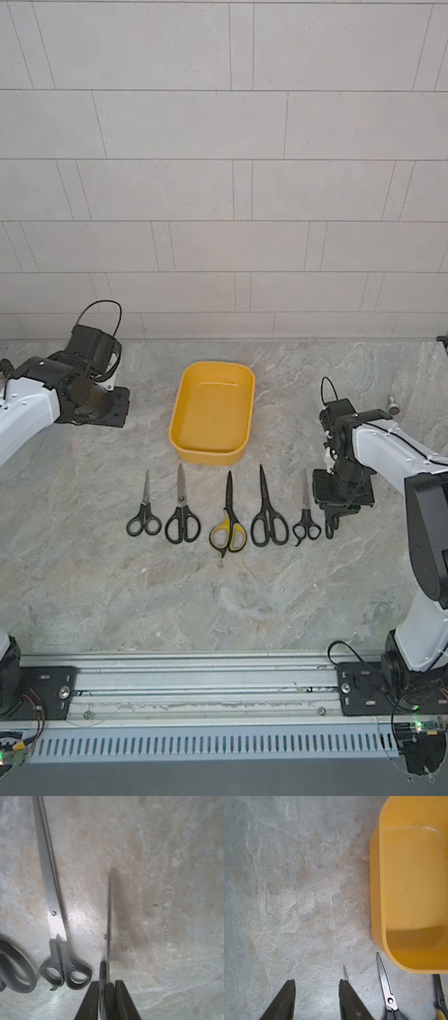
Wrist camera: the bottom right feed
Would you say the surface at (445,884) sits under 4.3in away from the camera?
no

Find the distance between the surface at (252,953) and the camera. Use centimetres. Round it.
Around 21cm.

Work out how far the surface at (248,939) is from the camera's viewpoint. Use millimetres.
Estimated at 211mm.

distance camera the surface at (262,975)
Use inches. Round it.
Close to 8in.

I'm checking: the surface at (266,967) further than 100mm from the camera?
yes

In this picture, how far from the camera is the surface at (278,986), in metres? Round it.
Maybe 0.21m.

